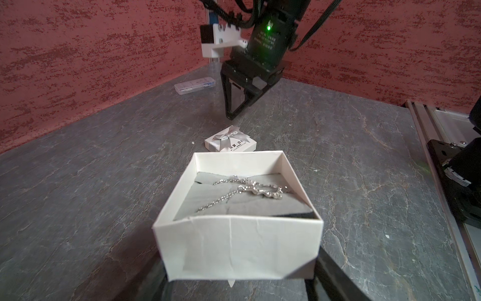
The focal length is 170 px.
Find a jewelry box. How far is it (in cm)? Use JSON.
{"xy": [234, 247], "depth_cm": 7.1}
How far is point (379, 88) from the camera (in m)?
0.546
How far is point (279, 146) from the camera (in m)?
0.357
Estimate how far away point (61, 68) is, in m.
0.369
